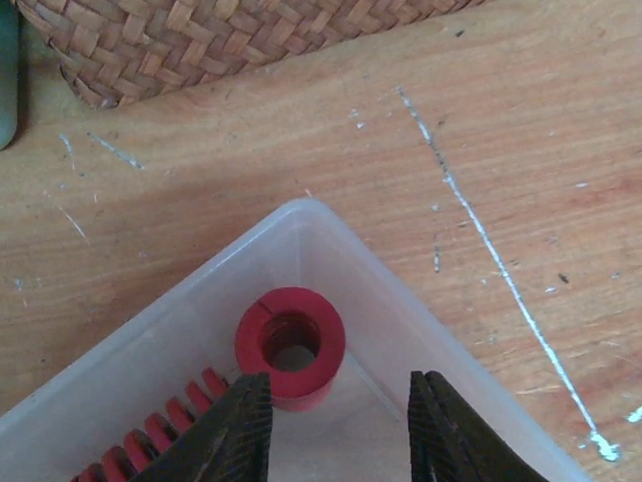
<question>Is the distance from the camera to the point at (248, 406) greater than the distance to the red spring @ (292, 348)? (yes/no)</question>
<answer>no</answer>
<question>For this image, is the point at (318, 75) less than 44 cm away from the camera? (yes/no)</question>
<answer>yes</answer>
<question>Of the two, the point at (406, 37) and the point at (583, 437), which is closest to the camera?</question>
<answer>point at (583, 437)</answer>
<question>Camera distance of the point at (14, 51) (cm)? Number only.</question>
<answer>21.1</answer>
<question>I want to know how far the red spring @ (292, 348) is from the point at (248, 406). (Unit: cm) Number only.</question>
<answer>6.4</answer>
<question>At what distance from the camera does the point at (491, 155) appear (cm)? Number only.</question>
<answer>20.7</answer>
<question>Tell me if the point at (207, 199) is beyond 40 cm from the camera. (yes/no)</question>
<answer>no</answer>
